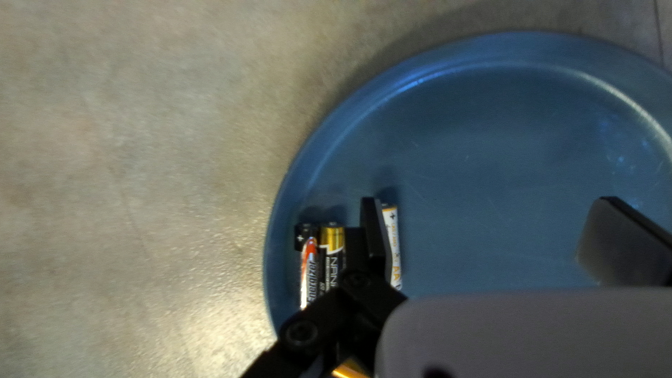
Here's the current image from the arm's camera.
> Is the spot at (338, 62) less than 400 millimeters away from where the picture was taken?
Yep
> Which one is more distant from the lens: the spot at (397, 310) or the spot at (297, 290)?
The spot at (297, 290)
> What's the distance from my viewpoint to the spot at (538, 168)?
203 millimeters
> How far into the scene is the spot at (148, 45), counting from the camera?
201 millimeters
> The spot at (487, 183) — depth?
205 millimeters
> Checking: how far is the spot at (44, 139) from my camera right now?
213 millimeters
